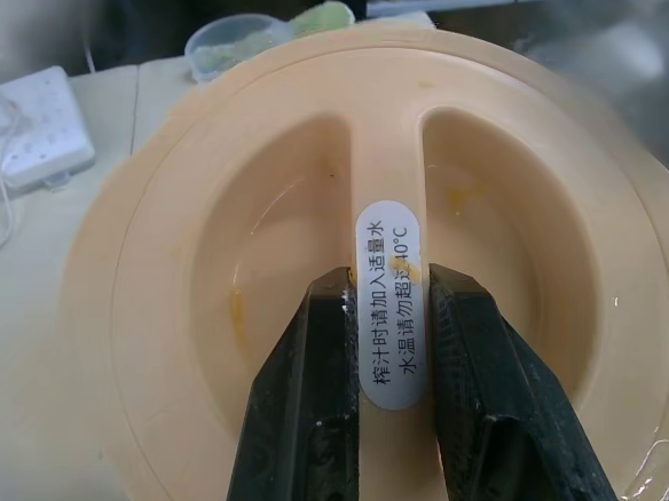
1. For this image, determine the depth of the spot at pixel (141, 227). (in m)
0.103 meters
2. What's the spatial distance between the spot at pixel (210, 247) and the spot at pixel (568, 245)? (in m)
0.083 meters
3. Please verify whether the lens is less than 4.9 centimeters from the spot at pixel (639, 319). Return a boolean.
false
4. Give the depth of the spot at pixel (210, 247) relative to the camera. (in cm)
10.6 centimeters
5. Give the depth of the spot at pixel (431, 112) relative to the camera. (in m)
0.110 meters
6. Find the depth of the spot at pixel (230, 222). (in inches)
4.4 inches
